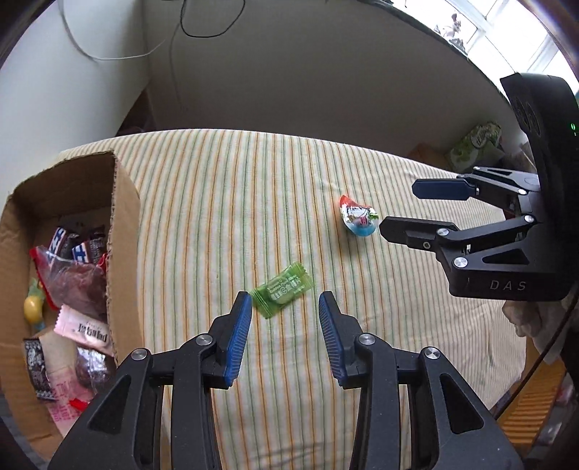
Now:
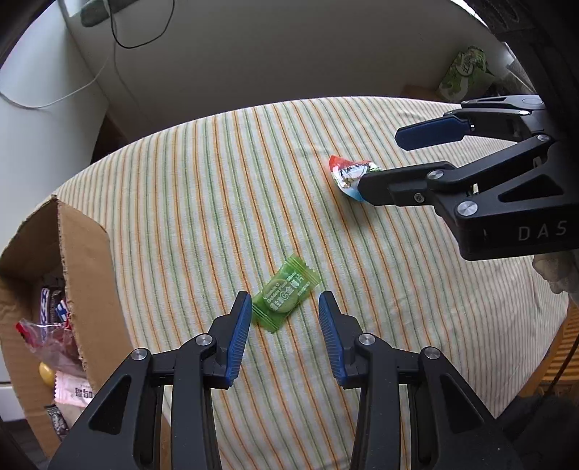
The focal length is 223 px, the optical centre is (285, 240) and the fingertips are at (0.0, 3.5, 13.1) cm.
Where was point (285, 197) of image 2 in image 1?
[300, 217]
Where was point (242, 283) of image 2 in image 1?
[252, 274]
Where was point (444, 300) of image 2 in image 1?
[404, 328]
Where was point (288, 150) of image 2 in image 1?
[310, 181]
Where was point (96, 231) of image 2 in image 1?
[133, 195]
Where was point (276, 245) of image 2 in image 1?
[285, 251]
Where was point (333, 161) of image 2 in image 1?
[343, 200]
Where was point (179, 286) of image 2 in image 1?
[198, 262]
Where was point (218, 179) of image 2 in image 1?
[251, 187]
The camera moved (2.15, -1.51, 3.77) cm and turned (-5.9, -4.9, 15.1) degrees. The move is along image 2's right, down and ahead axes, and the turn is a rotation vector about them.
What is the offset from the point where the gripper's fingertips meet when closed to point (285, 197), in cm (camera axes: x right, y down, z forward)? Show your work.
Match in image 1: (300, 217)
Lens distortion: small
Without the rotation = (300, 217) rotated by (5.9, 4.9, -15.1) degrees = (310, 188)
Shift in x = 310 − 285 = 25 px
Pixels from centre = 310 − 285 = 25 px
Depth = (focal length × move right − pixels from centre × move ahead) ÷ shift = (223 × 2.15 − 25 × 3.77) ÷ 25 = (479.45 − 94.25) ÷ 25 = 385.2 ÷ 25 = 15.4 cm
Right of the camera = (x − centre x) × depth ÷ focal length = (285 − 285) × 15.4 ÷ 223 = 0.0 cm
Down from the camera = (y − centre y) × depth ÷ focal length = (197 − 240) × 15.4 ÷ 223 = -3.0 cm
Offset = (right, down, depth) − fingertips = (0.0, -3.0, 15.4) − (0.0, 3.5, 13.1) = (0.0, -6.5, 2.3) cm
Between the fingers? no
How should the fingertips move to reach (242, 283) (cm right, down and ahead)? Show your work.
Match in image 1: (252, 274)
Lens distortion: small
Without the rotation = (252, 274) rotated by (5.9, 4.9, -15.1) degrees = (278, 256)
Shift in x = 278 − 242 = 36 px
Pixels from centre = 278 − 285 = -7 px
Depth = (focal length × move right − pixels from centre × move ahead) ÷ shift = (223 × 2.15 − (-7) × 3.77) ÷ 36 = (479.45 − (-26.39)) ÷ 36 = 505.84 ÷ 36 = 14.1 cm
Right of the camera = (x − centre x) × depth ÷ focal length = (242 − 285) × 14.1 ÷ 223 = -2.7 cm
Down from the camera = (y − centre y) × depth ÷ focal length = (283 − 240) × 14.1 ÷ 223 = 2.7 cm
Offset = (right, down, depth) − fingertips = (-2.7, 2.7, 14.1) − (0.0, 3.5, 13.1) = (-2.7, -0.8, 1.0) cm
Between the fingers? maybe
